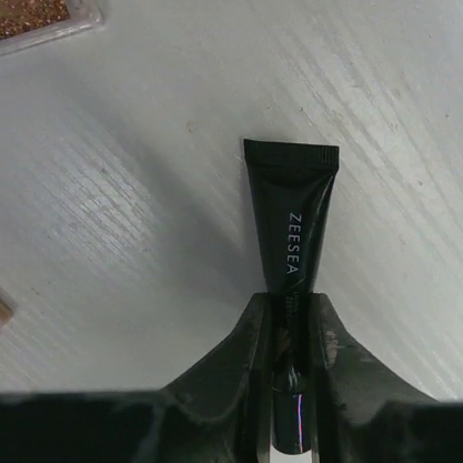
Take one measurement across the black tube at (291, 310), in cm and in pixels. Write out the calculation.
Actual size ≈ 9.5 cm
Edges: (291, 143), (291, 453)
Apparent size = 453 − 143 = 310 px
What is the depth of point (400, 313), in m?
0.163
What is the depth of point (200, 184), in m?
0.137
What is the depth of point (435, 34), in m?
0.138
